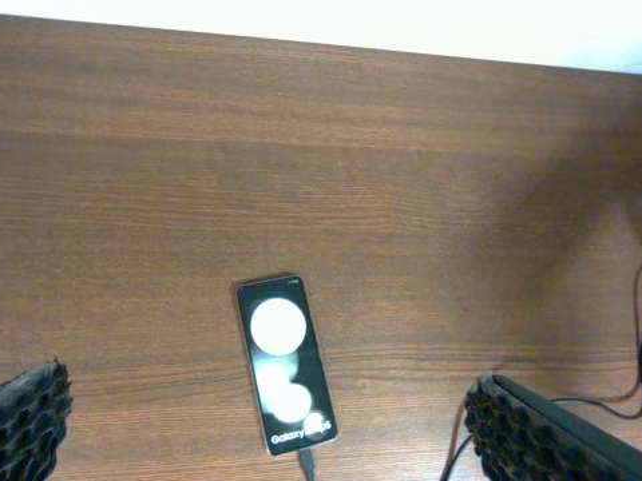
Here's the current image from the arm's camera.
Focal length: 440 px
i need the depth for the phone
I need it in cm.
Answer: roughly 42.5 cm
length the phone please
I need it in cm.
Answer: roughly 16.7 cm
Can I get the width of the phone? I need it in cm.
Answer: roughly 7.0 cm
